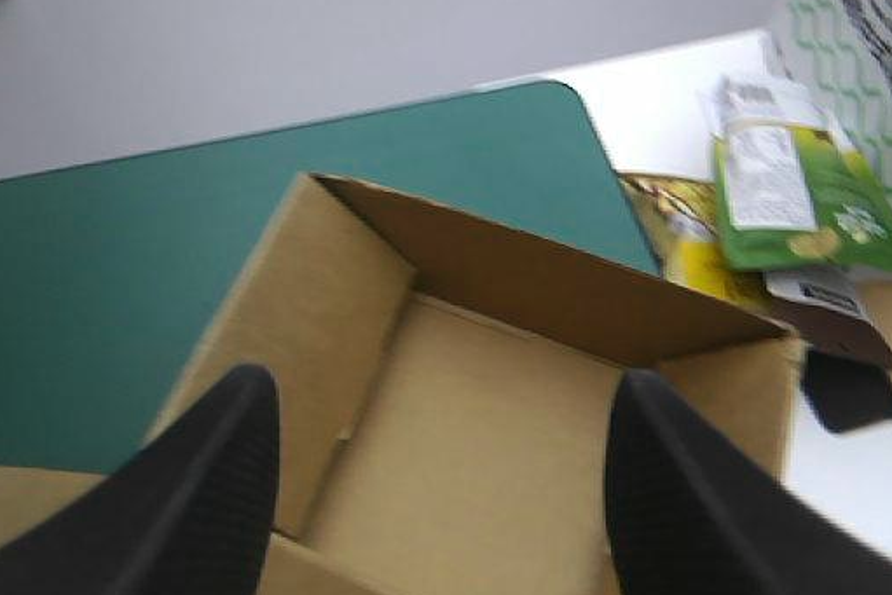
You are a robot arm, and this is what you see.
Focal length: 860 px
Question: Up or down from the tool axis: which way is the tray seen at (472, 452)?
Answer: Move down.

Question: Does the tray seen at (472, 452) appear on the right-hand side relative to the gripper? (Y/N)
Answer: Y

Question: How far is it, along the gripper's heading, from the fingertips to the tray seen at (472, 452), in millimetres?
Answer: Around 339 mm forward.

